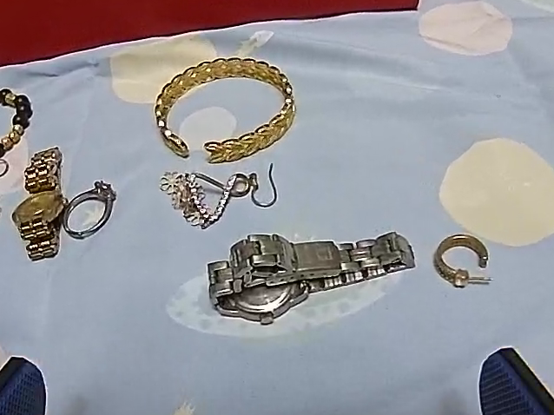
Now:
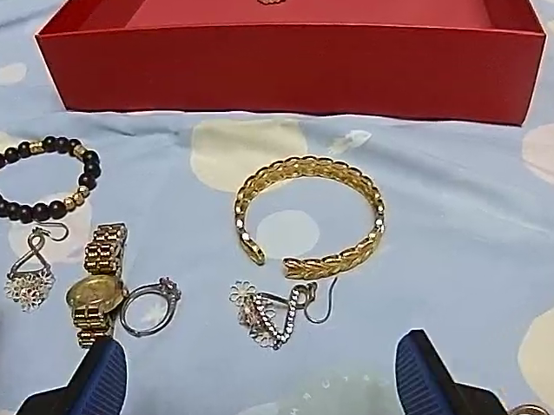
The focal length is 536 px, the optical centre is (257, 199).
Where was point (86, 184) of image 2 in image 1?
[20, 123]
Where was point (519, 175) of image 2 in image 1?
[418, 48]
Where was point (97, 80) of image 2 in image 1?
[21, 33]
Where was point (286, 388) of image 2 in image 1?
[222, 255]
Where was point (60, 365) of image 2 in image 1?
[12, 276]
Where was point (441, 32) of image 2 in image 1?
out of view
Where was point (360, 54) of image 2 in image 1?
out of view
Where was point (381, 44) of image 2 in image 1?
out of view
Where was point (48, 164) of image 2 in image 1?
out of view
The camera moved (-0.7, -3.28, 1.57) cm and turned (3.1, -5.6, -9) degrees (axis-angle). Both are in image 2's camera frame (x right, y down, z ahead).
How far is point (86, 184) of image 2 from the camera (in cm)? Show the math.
Match in image 1: (20, 123)
Lens distortion: too large to triangulate
Depth by eye ≈ 23.8 cm
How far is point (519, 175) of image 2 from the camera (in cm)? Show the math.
Match in image 1: (418, 48)
Lens distortion: too large to triangulate
Depth by eye ≈ 21.0 cm
